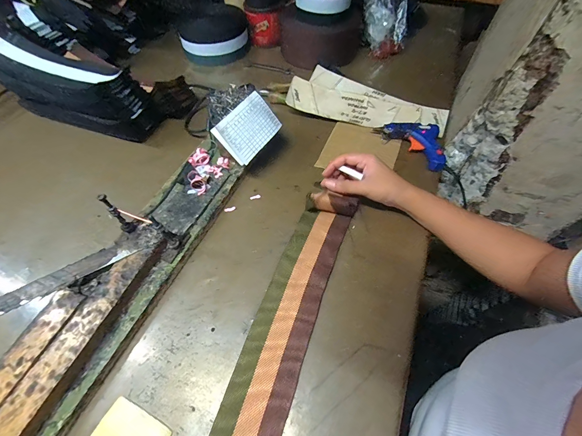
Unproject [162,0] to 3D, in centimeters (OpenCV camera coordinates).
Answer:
(-35.5, -60.4, 75.5)

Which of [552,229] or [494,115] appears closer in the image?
[494,115]

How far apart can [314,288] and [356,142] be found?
0.308 m

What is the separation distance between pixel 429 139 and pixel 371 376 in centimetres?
40.6

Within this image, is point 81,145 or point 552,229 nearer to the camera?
point 552,229

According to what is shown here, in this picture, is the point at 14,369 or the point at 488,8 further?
the point at 488,8

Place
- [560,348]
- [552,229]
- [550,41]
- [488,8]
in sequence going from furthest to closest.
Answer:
[488,8], [552,229], [550,41], [560,348]

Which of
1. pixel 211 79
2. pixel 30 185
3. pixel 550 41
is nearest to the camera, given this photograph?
pixel 550 41

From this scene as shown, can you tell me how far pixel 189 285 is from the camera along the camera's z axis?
1.264 ft

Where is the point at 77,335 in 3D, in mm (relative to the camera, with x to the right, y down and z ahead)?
(-244, 135, 311)

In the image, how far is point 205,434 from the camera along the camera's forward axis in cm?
29.5

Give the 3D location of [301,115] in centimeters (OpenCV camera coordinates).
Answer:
(2.2, -20.9, 55.6)

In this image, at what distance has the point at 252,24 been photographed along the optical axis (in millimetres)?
692

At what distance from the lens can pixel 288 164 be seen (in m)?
0.504

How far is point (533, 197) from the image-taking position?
1.368ft

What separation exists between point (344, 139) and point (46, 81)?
0.555 metres

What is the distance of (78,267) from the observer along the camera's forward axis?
0.349 meters

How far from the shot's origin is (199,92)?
0.622 metres

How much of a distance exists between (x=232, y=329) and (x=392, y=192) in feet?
0.950

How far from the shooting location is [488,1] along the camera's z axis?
776mm

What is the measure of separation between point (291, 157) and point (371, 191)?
0.179m

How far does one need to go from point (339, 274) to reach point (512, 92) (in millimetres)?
311

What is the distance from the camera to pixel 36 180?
0.514 metres
